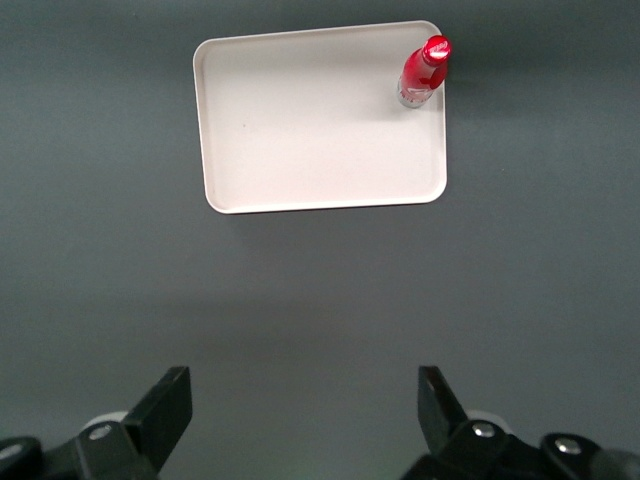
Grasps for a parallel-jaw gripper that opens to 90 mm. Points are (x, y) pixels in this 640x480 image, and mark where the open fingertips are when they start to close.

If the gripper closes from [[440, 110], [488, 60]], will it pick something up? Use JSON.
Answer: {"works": false, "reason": "misses"}

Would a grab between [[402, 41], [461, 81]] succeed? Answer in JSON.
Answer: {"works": true}

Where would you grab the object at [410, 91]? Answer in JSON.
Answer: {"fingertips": [[418, 25], [438, 96]]}

